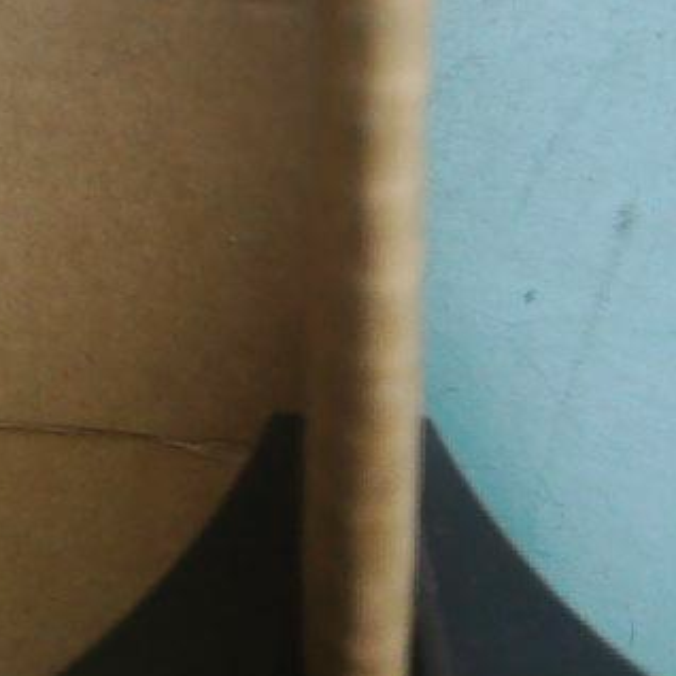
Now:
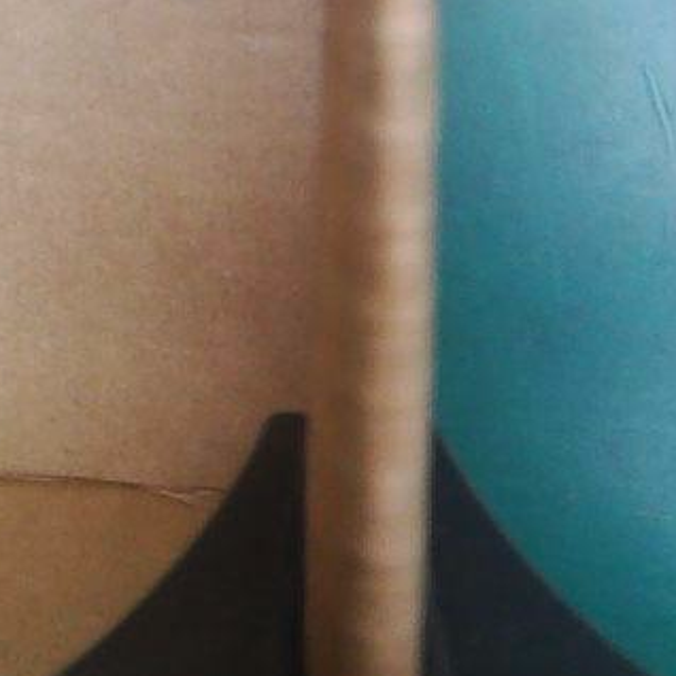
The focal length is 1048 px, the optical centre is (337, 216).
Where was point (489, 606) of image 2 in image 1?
on the gripper
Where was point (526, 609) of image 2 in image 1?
on the gripper
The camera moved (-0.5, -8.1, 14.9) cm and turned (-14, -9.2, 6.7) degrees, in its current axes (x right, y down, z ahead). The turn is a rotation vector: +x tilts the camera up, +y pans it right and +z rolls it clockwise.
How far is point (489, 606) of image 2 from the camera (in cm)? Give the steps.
Same point in image 1: it moves with the camera, so can't triangulate
Depth by eye ≈ 8.0 cm
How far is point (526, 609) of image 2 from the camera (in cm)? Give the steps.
Same point in image 1: it moves with the camera, so can't triangulate
Depth by eye ≈ 8.0 cm
